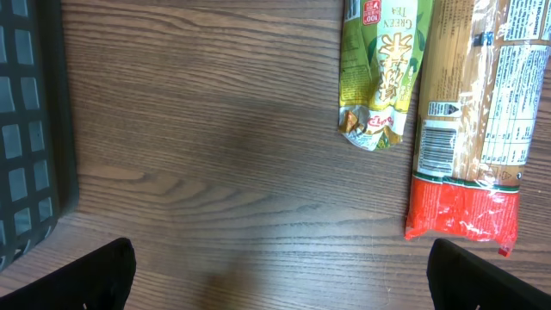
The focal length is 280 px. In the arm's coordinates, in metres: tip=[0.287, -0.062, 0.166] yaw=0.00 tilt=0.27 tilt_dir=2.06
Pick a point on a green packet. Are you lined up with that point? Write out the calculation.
Green packet: at (387, 24)
Where the gripper would land: (300, 151)
Offset right in the picture: about 0.059 m
Offset up in the picture: about 0.100 m
Picture right, in the arm's axes = (cos(yaw), sin(yaw)) = (cos(0.00), sin(0.00)) = (1.000, 0.000)
Picture up, in the arm's axes = (-sin(yaw), cos(yaw)) = (0.000, 1.000)
Move = offset right * picture right + offset up * picture up = 0.059 * (1.000, 0.000) + 0.100 * (0.000, 1.000) = (0.059, 0.100) m
Target = tip + move = (0.287, -0.062) + (0.059, 0.100) = (0.346, 0.038) m
Distance to move = sqrt(0.059^2 + 0.100^2) = 0.116 m
Lined up (within 0.02 m)? 0.116 >= 0.02, so no
